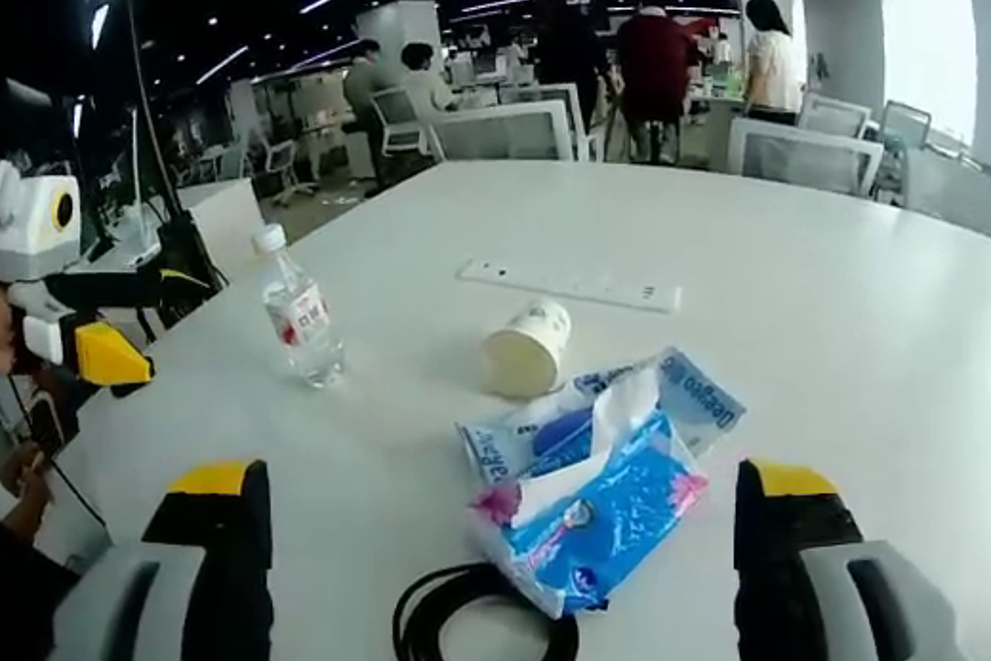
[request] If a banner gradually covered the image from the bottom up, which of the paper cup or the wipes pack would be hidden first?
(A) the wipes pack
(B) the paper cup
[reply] (A) the wipes pack
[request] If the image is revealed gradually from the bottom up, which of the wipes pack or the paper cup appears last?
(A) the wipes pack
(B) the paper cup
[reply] (B) the paper cup
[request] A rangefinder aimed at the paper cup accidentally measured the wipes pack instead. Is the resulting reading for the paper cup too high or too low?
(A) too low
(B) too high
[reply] (A) too low
